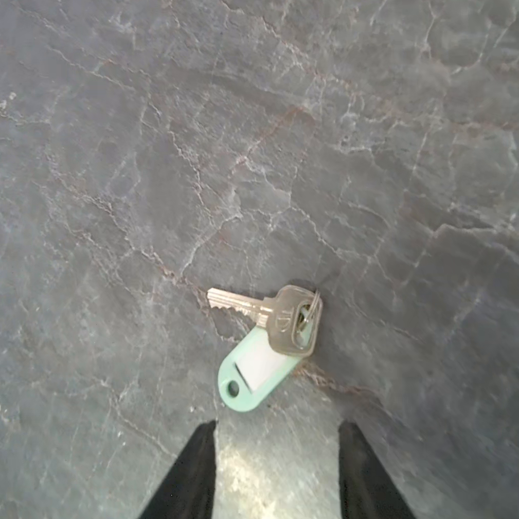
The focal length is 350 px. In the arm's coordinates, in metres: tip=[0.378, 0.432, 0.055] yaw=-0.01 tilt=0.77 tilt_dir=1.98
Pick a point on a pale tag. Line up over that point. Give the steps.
Pale tag: at (254, 372)
Spot straight below the gripper: (311, 411)
Offset right in the picture ≈ -0.023 m
Offset up in the picture ≈ 0.013 m
Picture right, in the arm's axes = (cos(yaw), sin(yaw)) = (cos(-0.01), sin(-0.01)) = (1.000, -0.010)
Picture up, in the arm's axes = (-sin(yaw), cos(yaw)) = (0.010, 1.000)
Move = offset right · picture right + offset up · picture up = -0.023 · (1.000, -0.010) + 0.013 · (0.010, 1.000) = (-0.023, 0.013) m
Target = tip + move = (0.378, 0.432) + (-0.023, 0.013) = (0.355, 0.445) m
Distance to move = √((-0.023)² + 0.013²) = 0.026 m
Lined up before the move (within 0.02 m)? 0.026 ≥ 0.02, so no
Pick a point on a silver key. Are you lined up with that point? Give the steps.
Silver key: at (260, 309)
Spot straight below the gripper: (311, 411)
Offset right in the picture ≈ -0.019 m
Offset up in the picture ≈ 0.036 m
Picture right, in the arm's axes = (cos(yaw), sin(yaw)) = (cos(-0.01), sin(-0.01)) = (1.000, -0.010)
Picture up, in the arm's axes = (-sin(yaw), cos(yaw)) = (0.010, 1.000)
Move = offset right · picture right + offset up · picture up = -0.019 · (1.000, -0.010) + 0.036 · (0.010, 1.000) = (-0.019, 0.036) m
Target = tip + move = (0.378, 0.432) + (-0.019, 0.036) = (0.359, 0.468) m
Distance to move = √((-0.019)² + 0.036²) = 0.041 m
Lined up (within 0.02 m)? 0.041 ≥ 0.02, so no
